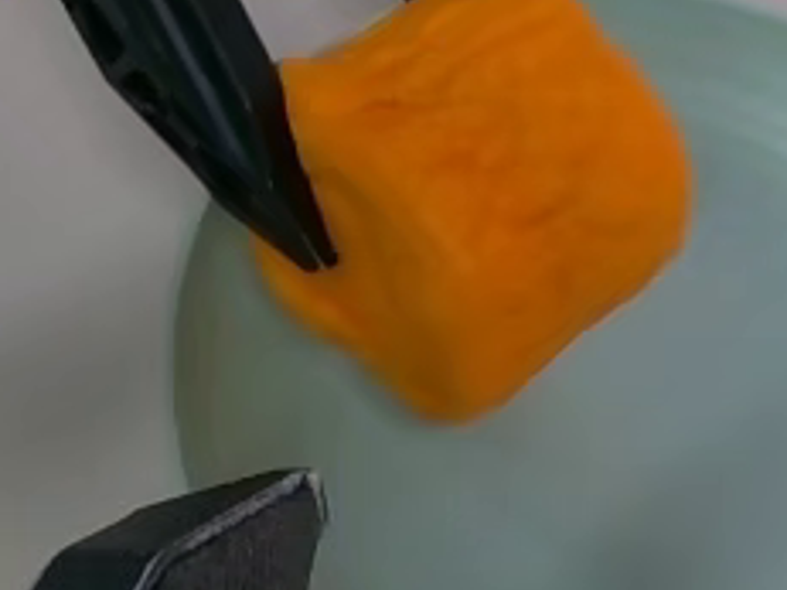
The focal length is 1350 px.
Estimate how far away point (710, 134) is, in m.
0.296
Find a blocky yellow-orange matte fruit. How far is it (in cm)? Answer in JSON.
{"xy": [499, 175], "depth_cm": 20.0}
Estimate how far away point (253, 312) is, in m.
0.235
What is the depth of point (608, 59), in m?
0.214
